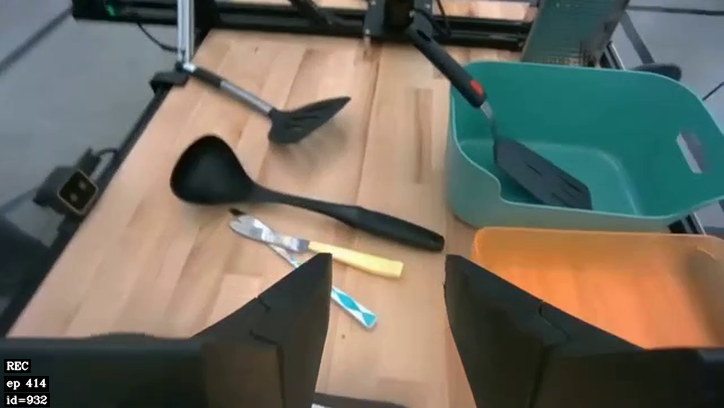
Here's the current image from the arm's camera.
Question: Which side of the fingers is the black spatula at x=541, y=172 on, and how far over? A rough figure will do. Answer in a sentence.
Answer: I'd say 0.22 m right.

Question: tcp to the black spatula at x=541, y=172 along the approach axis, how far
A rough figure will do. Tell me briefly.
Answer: 0.35 m along the approach axis.

